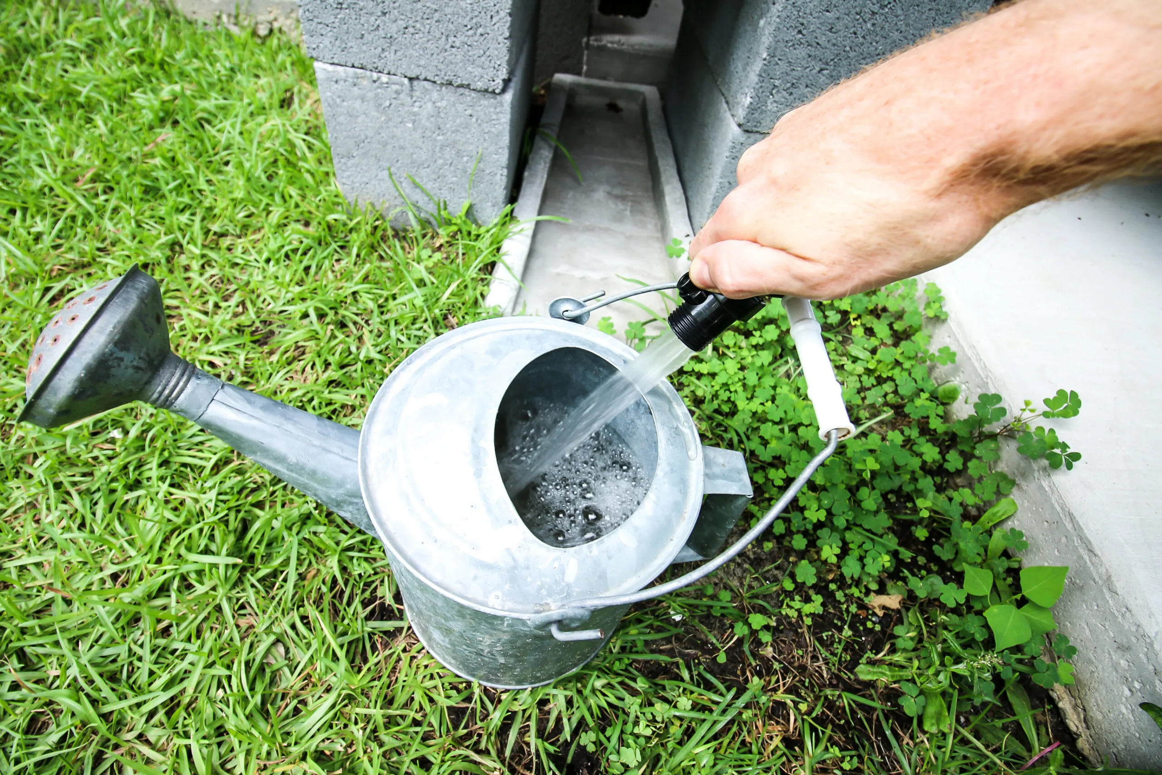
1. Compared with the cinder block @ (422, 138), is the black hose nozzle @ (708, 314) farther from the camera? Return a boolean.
false
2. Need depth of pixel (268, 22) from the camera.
108.1 centimetres
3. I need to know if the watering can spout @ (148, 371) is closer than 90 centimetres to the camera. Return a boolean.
true
